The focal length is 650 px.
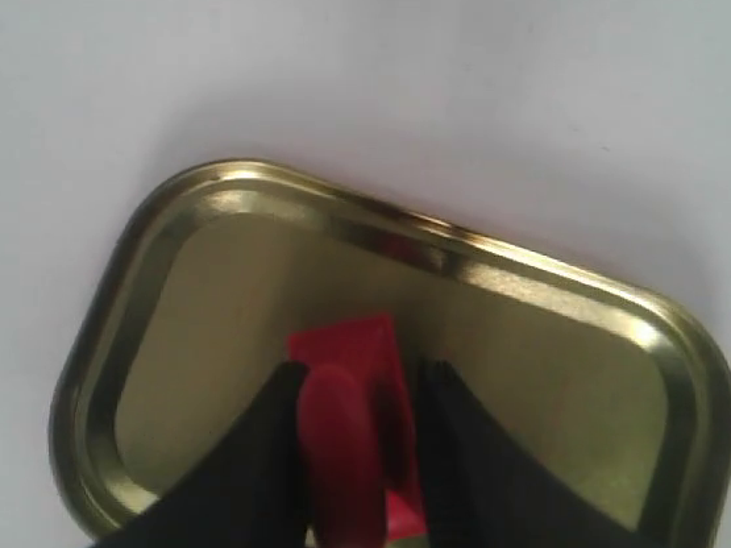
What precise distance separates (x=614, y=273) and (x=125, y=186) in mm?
112

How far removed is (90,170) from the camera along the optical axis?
146 millimetres

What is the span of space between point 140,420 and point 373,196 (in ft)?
0.225

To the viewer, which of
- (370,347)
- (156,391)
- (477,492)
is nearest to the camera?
(477,492)

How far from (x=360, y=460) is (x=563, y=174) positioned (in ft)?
0.279

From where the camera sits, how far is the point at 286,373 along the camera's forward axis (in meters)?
0.111

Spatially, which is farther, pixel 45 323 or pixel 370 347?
pixel 45 323

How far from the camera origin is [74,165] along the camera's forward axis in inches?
5.76

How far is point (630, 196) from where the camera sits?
15.0 cm

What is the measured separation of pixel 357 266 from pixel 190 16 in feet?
0.235

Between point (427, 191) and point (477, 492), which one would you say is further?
point (427, 191)

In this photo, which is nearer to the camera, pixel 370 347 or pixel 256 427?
pixel 256 427

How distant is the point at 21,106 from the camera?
148 millimetres

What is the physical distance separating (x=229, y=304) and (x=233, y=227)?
1.7 centimetres

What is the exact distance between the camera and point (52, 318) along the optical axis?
0.474 ft

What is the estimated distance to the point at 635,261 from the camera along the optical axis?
149mm

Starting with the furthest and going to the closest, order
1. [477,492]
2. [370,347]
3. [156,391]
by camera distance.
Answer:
[156,391] → [370,347] → [477,492]

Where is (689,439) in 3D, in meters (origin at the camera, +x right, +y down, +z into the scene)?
(0.068, 0.035, 0.142)

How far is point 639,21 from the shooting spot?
0.154 m

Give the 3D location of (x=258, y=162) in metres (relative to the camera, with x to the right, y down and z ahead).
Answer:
(-0.023, -0.024, 0.136)

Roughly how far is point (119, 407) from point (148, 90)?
0.234 feet

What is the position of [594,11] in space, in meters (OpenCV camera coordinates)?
(0.055, -0.063, 0.154)

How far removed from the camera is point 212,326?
0.141 m
